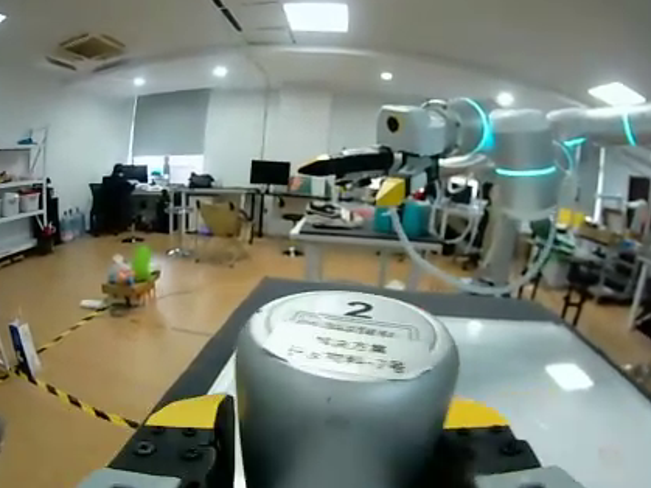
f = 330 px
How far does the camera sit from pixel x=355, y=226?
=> about 1639 millimeters
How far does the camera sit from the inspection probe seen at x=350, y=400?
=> about 53 millimeters
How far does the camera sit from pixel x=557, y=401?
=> about 303 millimeters
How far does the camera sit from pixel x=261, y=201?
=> about 4947 millimeters
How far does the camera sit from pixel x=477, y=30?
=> about 2452 millimeters
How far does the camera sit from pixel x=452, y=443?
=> about 67 millimeters
